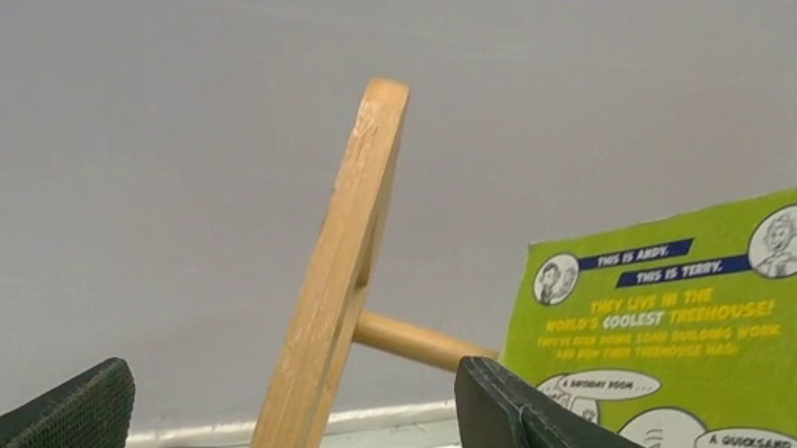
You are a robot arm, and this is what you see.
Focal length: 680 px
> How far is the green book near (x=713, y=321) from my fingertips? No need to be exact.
13 centimeters
